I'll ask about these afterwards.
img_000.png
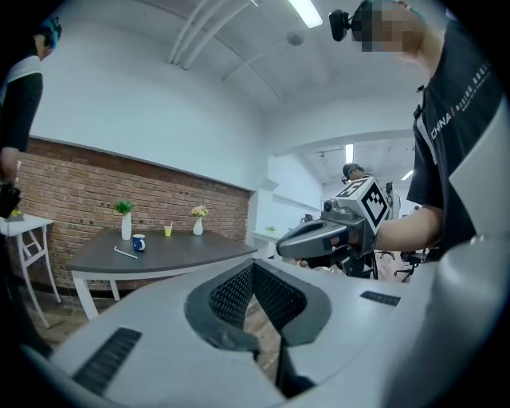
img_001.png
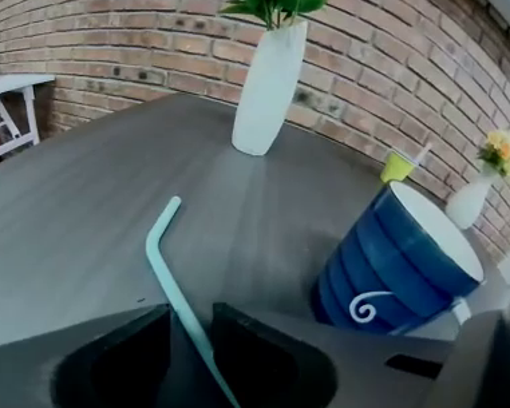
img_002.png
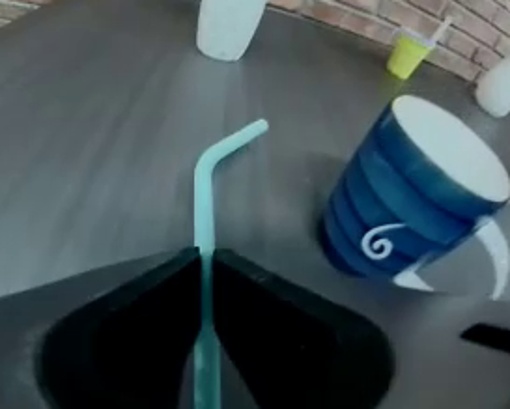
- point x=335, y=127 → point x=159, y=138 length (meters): 0.2
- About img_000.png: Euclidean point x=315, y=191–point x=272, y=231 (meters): 3.7
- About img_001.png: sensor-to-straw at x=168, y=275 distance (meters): 0.1
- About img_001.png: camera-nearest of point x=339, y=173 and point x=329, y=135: point x=339, y=173
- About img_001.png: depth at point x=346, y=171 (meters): 0.4
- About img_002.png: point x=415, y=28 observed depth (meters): 0.6
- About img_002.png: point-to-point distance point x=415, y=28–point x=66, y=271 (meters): 0.8
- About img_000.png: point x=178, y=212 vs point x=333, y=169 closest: point x=178, y=212
